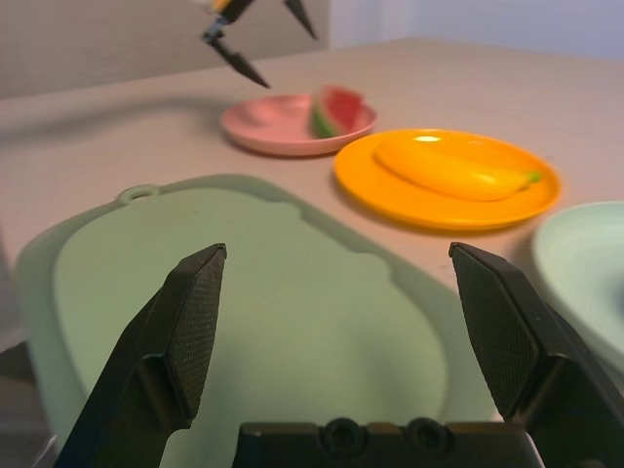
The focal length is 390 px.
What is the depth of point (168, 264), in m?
0.269
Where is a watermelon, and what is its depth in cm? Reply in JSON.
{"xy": [330, 122], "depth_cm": 45.7}
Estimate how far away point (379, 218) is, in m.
0.319
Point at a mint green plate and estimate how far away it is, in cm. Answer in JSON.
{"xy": [334, 329], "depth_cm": 22.4}
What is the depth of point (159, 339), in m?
0.081
